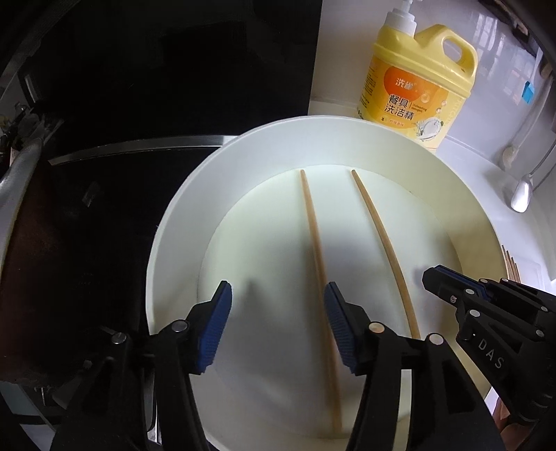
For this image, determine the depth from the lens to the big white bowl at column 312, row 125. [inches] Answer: 6.9 inches
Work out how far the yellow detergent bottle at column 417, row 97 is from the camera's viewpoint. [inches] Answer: 6.4 inches
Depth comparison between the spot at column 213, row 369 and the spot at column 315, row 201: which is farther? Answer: the spot at column 315, row 201
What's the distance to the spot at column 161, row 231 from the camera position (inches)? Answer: 4.4 inches
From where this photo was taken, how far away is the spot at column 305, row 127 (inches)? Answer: 6.9 inches
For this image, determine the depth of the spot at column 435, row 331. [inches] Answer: 5.4 inches
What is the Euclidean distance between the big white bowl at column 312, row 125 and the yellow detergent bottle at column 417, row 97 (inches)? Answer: 5.3 inches
